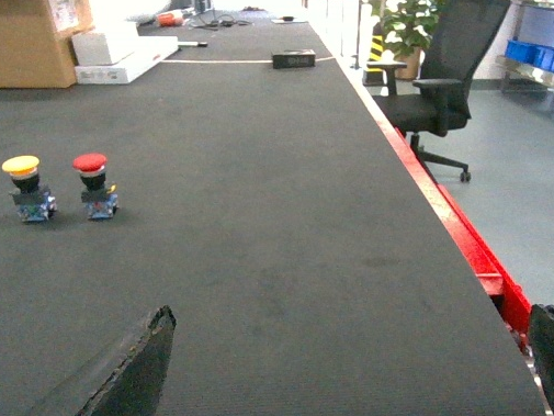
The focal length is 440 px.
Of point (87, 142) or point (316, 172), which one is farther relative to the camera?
point (87, 142)

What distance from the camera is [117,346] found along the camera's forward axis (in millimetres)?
85

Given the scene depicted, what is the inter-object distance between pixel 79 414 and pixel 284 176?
0.640m

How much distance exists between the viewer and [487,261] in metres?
0.484

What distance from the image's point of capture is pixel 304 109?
1.014 m

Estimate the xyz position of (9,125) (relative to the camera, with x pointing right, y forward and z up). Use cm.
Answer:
(-54.2, 94.6, 16.6)

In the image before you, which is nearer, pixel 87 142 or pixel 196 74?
pixel 87 142

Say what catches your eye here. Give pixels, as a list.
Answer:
- black office chair (444, 63)
- leafy green plant (411, 2)

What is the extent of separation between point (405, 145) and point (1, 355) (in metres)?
0.686

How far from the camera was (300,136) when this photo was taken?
864 millimetres

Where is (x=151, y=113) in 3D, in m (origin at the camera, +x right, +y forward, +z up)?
(-0.273, 1.004, 0.207)

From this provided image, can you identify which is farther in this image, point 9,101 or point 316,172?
point 9,101

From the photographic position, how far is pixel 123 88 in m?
1.198

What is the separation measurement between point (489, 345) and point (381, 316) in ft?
0.322

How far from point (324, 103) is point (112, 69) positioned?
0.583m

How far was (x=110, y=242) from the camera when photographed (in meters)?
0.538

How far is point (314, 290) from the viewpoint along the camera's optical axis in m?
0.446

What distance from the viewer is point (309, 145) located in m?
0.821
